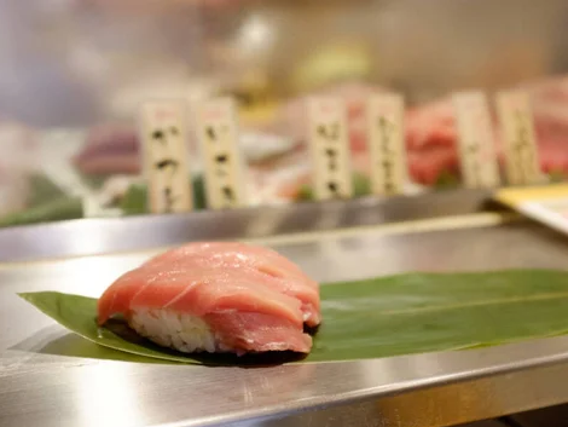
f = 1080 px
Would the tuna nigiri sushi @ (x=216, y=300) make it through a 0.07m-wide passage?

Yes.

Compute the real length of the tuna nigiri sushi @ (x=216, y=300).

Roughly 0.068m.

